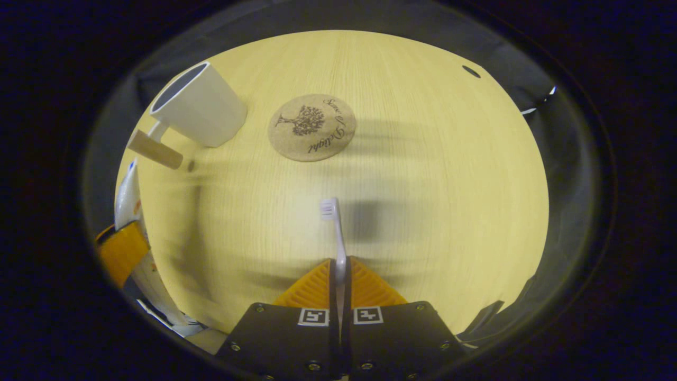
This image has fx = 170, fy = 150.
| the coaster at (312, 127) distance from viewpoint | 0.157 m |
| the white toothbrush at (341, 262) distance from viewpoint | 0.138 m |
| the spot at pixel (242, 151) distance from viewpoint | 0.159 m |
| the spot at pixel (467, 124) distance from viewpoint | 0.166 m |
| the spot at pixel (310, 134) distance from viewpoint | 0.155 m |
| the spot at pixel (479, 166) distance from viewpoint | 0.157 m |
